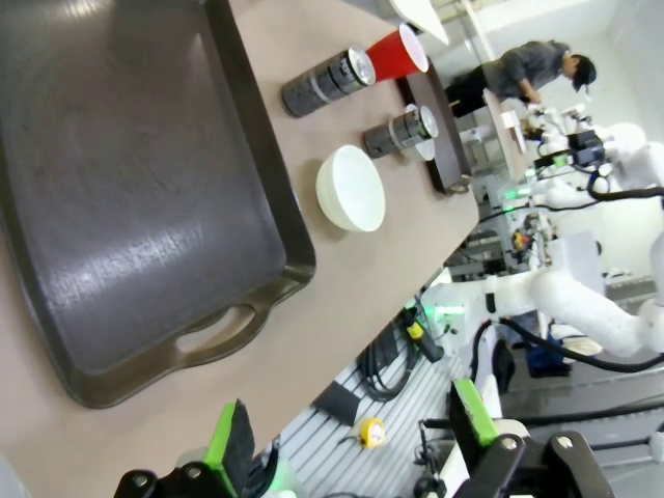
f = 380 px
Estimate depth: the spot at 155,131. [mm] Estimated at 300 millimeters.
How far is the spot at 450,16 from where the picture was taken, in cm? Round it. Looks like 344 centimeters.
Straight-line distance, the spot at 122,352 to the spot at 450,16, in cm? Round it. Looks like 444 centimeters.
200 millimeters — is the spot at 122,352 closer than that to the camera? No
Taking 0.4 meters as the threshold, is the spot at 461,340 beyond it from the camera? Yes
